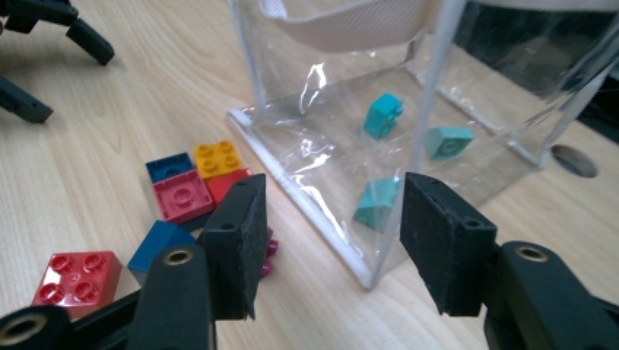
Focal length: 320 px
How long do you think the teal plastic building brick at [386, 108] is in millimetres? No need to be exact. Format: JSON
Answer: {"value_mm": 42}
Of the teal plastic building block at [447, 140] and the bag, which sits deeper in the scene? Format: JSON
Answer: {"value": "teal plastic building block"}
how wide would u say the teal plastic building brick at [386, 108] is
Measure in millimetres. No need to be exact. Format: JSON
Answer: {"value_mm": 29}
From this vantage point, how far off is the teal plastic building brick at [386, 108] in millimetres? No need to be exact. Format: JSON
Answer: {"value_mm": 296}
